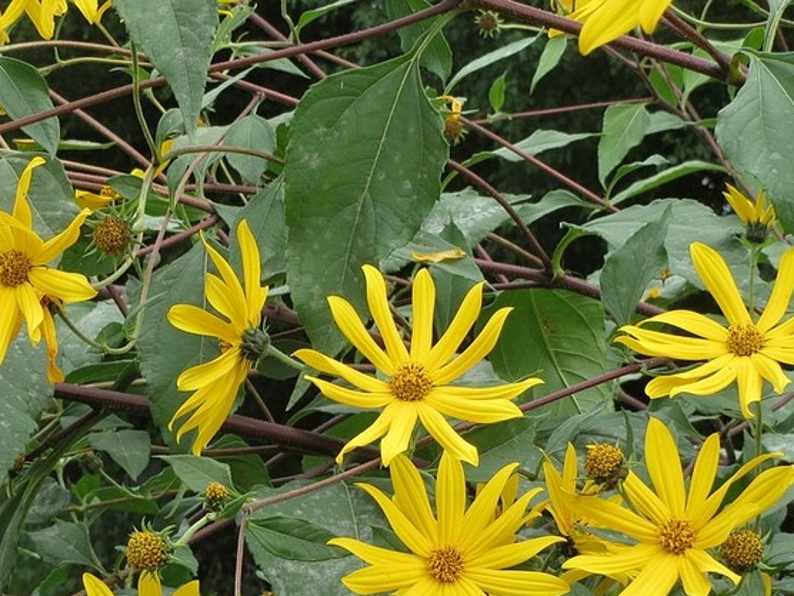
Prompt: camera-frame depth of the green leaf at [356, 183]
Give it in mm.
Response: 661 millimeters

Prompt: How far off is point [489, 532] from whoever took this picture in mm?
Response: 659 millimeters

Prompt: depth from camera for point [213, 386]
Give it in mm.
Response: 697 millimeters

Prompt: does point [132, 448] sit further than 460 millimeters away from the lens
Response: yes

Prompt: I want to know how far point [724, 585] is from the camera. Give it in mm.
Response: 673 millimeters

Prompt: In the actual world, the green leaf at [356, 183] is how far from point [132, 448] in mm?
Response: 218 millimeters

